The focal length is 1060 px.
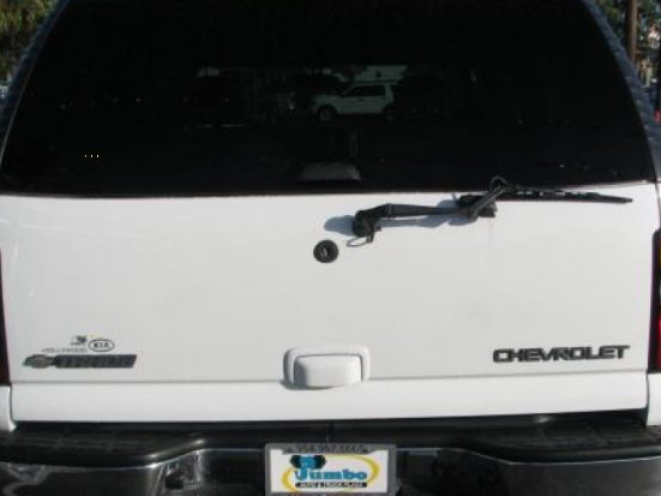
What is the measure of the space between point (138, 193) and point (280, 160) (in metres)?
0.40

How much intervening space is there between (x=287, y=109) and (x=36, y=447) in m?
1.26

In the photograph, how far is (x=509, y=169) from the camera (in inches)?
116

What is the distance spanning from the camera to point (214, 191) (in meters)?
2.89

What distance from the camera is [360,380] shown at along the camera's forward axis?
293 centimetres

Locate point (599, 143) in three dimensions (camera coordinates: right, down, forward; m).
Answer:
(0.76, -0.29, 2.99)

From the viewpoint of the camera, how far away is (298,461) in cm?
291

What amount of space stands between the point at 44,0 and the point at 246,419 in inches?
1116

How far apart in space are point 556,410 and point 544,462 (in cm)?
17

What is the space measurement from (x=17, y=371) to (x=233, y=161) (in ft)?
2.75

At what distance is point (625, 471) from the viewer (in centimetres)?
288

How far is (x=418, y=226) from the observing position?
113 inches

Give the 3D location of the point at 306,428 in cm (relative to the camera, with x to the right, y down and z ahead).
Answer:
(-7, 50, 293)

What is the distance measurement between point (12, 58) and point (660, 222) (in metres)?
30.3

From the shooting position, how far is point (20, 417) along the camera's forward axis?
2.93 metres

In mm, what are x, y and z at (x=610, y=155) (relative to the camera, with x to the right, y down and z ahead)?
(781, -258, 2965)

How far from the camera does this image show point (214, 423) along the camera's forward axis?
294 cm

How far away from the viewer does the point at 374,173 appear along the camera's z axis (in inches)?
115
